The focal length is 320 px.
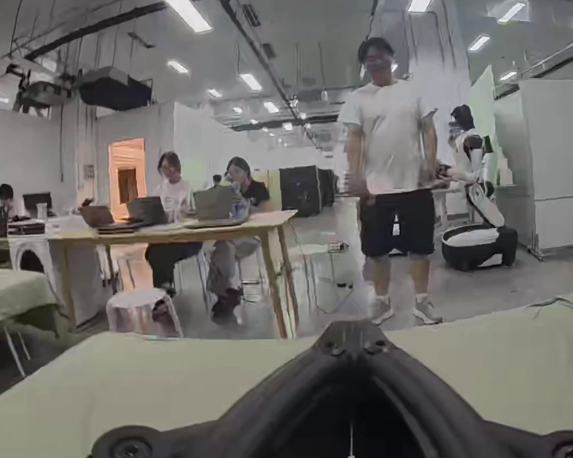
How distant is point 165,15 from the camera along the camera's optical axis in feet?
18.829

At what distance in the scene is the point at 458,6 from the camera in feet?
16.669

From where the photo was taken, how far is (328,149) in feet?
26.941

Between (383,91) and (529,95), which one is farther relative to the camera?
(529,95)

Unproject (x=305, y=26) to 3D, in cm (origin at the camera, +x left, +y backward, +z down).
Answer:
(-28.5, -665.9, -486.9)

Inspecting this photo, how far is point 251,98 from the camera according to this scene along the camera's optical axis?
8.446 metres

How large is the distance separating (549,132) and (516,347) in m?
2.712

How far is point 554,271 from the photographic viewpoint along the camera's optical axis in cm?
198.3

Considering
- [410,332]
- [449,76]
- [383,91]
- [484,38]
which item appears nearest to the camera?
[410,332]

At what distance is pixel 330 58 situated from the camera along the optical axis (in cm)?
808.7

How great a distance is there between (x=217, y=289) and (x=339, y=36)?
730.9 cm

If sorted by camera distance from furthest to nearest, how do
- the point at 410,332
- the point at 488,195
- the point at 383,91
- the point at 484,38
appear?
the point at 484,38 > the point at 488,195 > the point at 383,91 > the point at 410,332

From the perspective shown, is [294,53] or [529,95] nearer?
[529,95]

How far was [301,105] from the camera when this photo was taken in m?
8.370

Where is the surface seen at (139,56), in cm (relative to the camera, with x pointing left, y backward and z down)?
(409.2, -711.4, -431.2)

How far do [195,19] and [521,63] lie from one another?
861.5cm

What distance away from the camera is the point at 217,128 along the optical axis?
8551 mm

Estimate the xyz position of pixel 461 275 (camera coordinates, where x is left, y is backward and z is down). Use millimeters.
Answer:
(-1477, -2439, 440)

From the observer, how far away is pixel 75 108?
19.652ft

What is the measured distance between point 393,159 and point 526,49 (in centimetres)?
853.7

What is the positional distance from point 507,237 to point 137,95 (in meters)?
7.153

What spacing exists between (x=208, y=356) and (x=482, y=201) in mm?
2664

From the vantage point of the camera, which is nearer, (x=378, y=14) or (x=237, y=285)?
(x=237, y=285)
